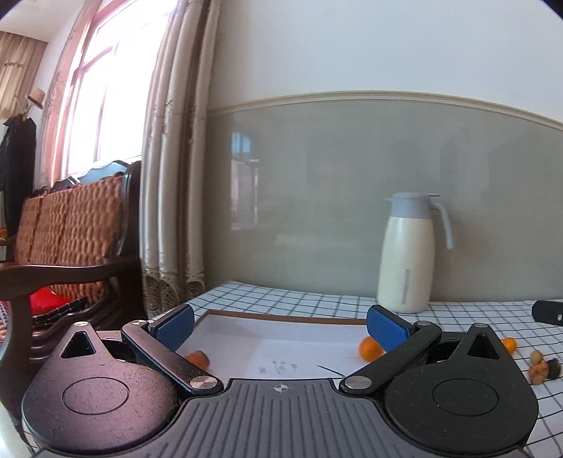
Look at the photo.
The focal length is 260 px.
Operator: What's farther from the viewpoint: the shallow box near (281, 319) or the spot at (260, 117)?
Robot: The spot at (260, 117)
Operator: Not the pixel distance, the real one: how far is the shallow box near (281, 319) from the round orange fruit near (369, 348)?
Robot: 15.7 cm
Operator: Okay, how far behind the round orange fruit near (369, 348) does the spot at (291, 188) sit?
Robot: 38.3 cm
Operator: What's the distance between the spot at (331, 170) and the spot at (191, 185)?
Robot: 40.7 cm
